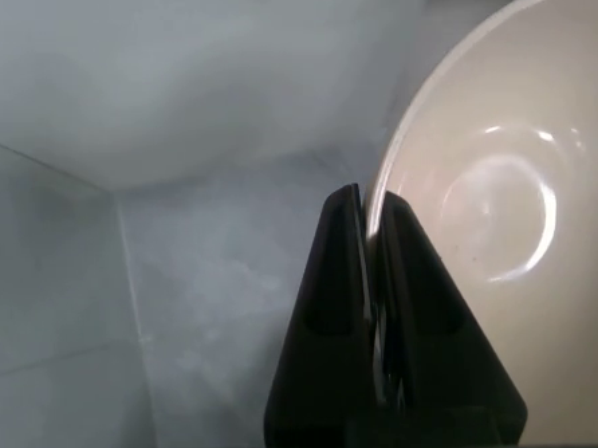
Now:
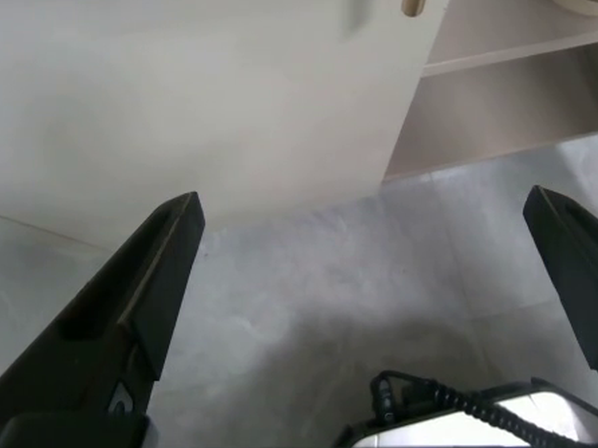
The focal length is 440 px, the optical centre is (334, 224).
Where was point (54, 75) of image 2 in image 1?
out of view
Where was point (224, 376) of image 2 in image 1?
[223, 320]
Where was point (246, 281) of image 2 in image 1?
[245, 225]
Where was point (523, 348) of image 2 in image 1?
hidden
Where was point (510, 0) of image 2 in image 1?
out of view
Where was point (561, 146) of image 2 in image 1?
hidden
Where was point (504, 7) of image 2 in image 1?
out of view
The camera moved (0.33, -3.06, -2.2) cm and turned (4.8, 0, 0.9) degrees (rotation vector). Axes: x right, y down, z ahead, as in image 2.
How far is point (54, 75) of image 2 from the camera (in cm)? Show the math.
Match in image 1: out of view, so can't triangulate
Depth by eye ≈ 27.0 cm
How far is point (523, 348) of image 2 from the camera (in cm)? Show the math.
Match in image 1: hidden, so can't triangulate
Depth by eye ≈ 73.4 cm
